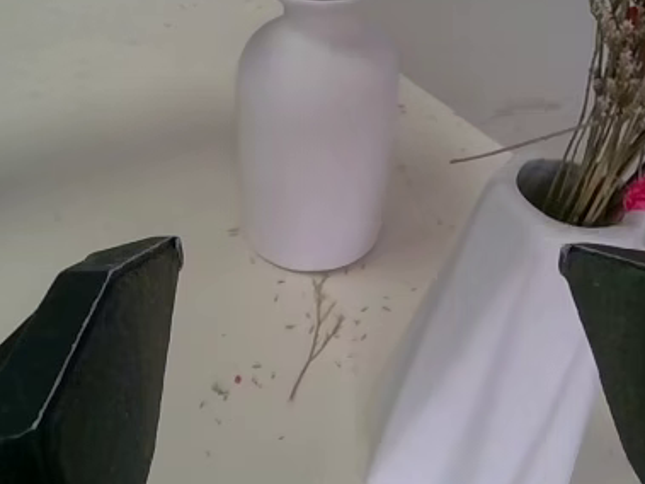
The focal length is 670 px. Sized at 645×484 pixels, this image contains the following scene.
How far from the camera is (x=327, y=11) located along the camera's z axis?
266mm

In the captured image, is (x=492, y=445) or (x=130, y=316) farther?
(x=492, y=445)

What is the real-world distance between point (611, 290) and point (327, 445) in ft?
0.705

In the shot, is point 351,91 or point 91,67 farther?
point 91,67

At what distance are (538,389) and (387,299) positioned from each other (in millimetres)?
150

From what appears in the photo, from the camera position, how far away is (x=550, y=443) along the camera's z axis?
22.6 centimetres

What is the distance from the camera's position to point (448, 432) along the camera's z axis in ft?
0.746

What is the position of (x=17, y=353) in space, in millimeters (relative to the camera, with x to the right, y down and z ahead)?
(-30, 11, 66)

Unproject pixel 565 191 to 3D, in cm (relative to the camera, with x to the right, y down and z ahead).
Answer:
(7.0, -1.4, 19.1)

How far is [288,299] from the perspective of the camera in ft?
1.127

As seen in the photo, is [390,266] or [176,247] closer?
[176,247]

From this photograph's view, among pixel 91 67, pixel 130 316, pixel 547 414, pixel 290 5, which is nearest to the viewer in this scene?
pixel 130 316

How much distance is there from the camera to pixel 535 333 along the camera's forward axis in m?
0.194

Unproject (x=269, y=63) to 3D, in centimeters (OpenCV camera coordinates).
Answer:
(-2.3, -7.8, 28.8)

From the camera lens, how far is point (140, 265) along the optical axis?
0.086m

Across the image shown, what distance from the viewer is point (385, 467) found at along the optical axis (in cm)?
25.6

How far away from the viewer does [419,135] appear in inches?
17.90

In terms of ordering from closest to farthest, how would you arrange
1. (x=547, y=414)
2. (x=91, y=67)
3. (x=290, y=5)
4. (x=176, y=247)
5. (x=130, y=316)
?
(x=130, y=316) → (x=176, y=247) → (x=547, y=414) → (x=290, y=5) → (x=91, y=67)

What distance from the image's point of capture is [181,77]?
0.483 meters

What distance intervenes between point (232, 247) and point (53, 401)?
0.303 meters

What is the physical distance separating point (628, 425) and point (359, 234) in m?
0.258

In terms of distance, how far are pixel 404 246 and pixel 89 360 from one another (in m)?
0.319

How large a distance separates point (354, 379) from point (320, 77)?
0.138 metres
